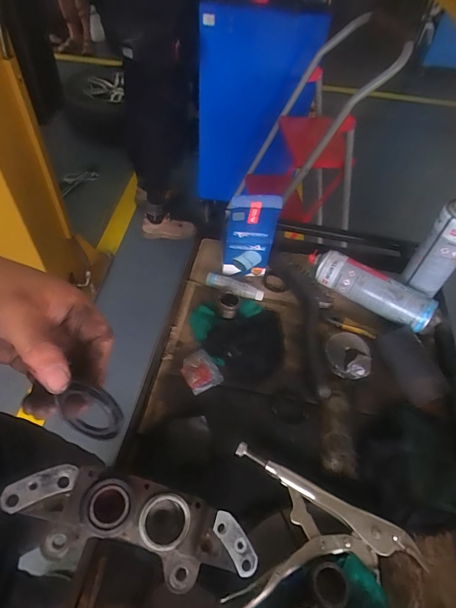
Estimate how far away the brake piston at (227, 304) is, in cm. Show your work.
Opposite edges: (228, 292), (228, 319)
Real size ≈ 4.6 cm
Size in pixels = 319 - 292 = 27 px
Focal length ≈ 370 px
Distance from the camera = focal length × real size / size in pixels = 370 × 4.6 / 27 = 63.0 cm
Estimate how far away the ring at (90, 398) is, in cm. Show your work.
Opposite edges: (64, 390), (118, 433)
Real size ≈ 4.7 cm
Size in pixels = √((118 - 64)² + (433 - 390)²) = 69 px
Distance from the camera = focal length × real size / size in pixels = 370 × 4.7 / 69 = 25.2 cm
